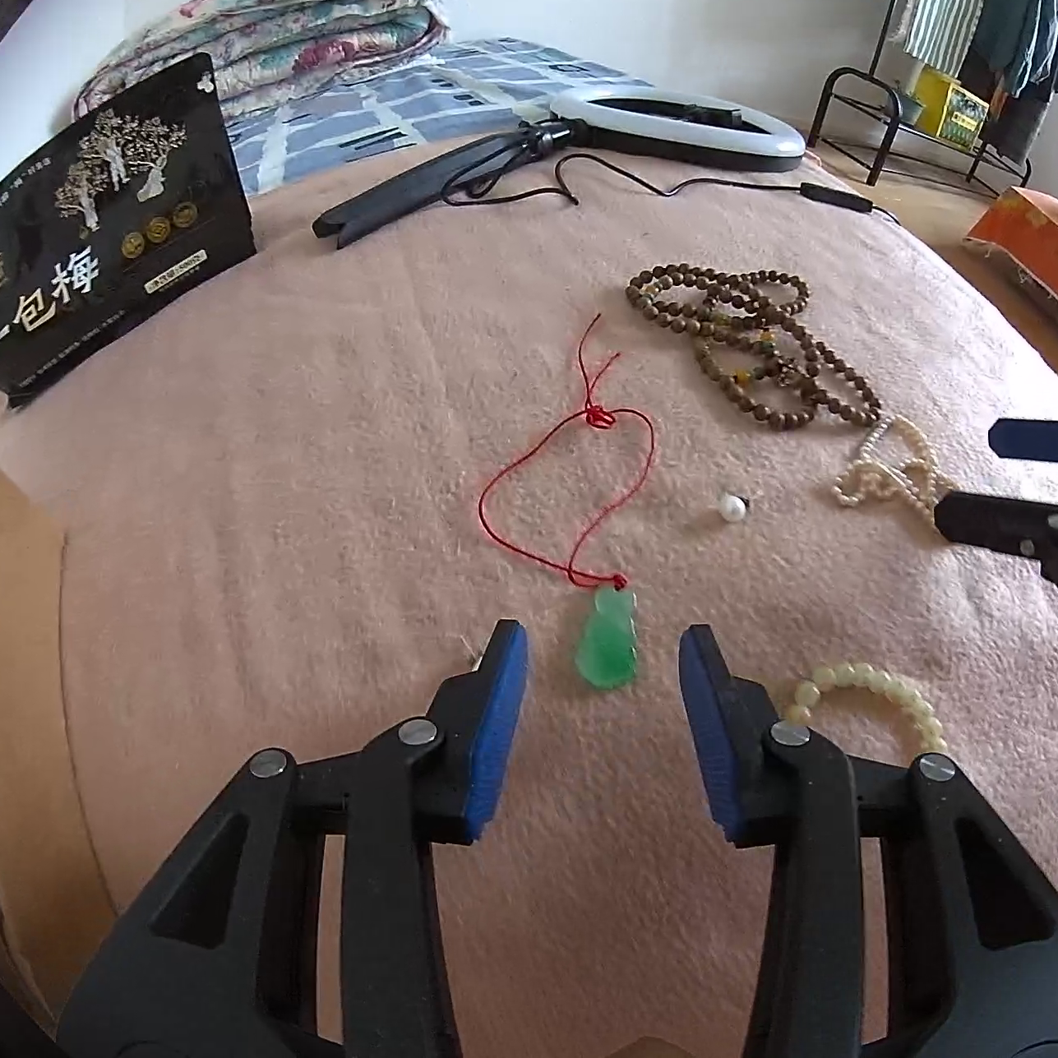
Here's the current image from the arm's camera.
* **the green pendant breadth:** 16 mm
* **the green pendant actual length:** 31 mm
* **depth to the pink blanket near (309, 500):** 157 mm
